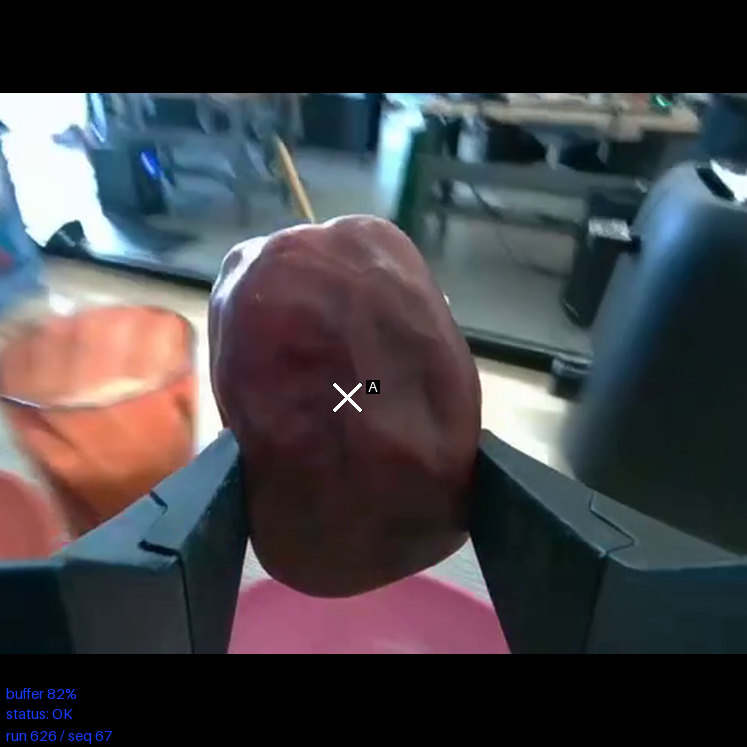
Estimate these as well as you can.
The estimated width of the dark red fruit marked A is 0.049 m.
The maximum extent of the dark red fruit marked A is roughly 0.073 m.
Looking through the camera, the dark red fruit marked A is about 0.091 m away.
